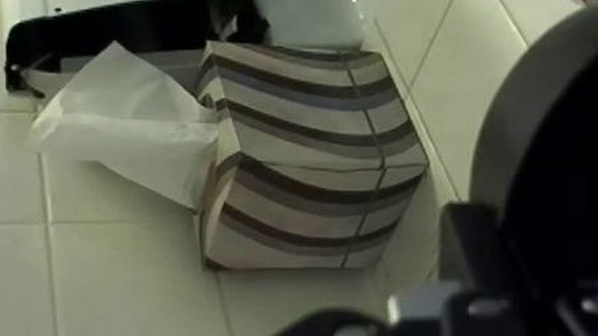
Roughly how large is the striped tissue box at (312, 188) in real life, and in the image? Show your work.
True span: about 14.8 cm
Edges: (311, 53), (313, 267)
Apparent span = sqrt((313 - 311)^2 + (267 - 53)^2) = 214 px
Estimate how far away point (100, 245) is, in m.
0.646
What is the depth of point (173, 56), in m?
0.689
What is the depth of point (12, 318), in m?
0.588
